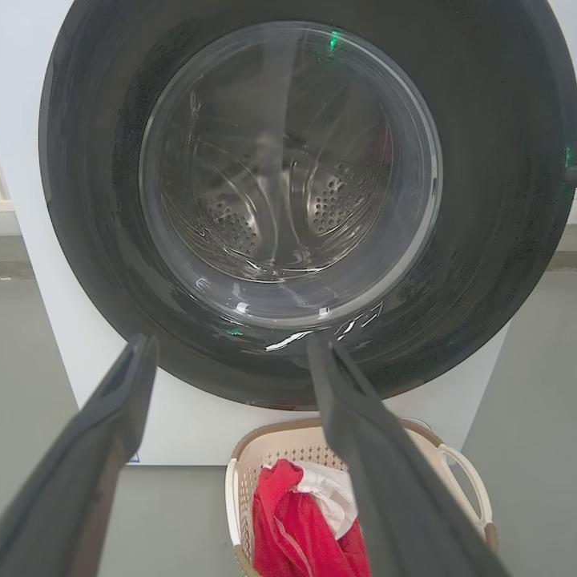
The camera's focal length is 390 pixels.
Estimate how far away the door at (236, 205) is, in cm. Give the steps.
Actual span ≈ 48.5 cm
Edge pixels: (47, 205), (570, 205)
Span in the image = 570 - 47 = 523 px
Depth = focal length * actual span / span in the image = 390 * 48.5 / 523 = 36.2 cm
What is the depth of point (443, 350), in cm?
42.6
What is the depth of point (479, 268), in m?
0.39
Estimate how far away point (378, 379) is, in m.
0.46
